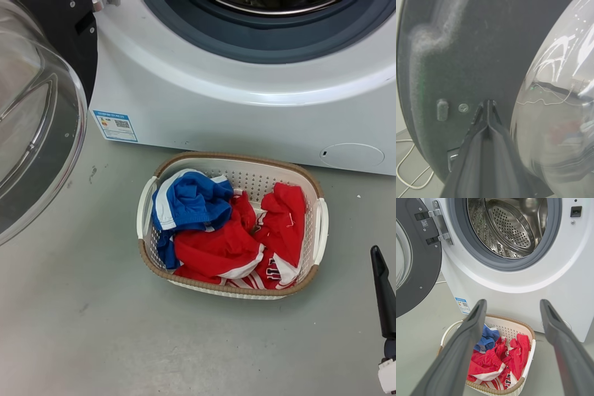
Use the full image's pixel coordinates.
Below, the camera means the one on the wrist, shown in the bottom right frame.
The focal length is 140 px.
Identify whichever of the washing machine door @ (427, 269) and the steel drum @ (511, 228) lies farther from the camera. The steel drum
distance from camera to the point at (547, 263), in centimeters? 38.5 cm
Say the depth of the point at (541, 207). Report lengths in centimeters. 61.8 cm
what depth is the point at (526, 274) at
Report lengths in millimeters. 440 mm
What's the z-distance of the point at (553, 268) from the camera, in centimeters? 38.3 cm
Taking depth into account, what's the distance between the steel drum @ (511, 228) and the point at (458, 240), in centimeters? 37.2 cm
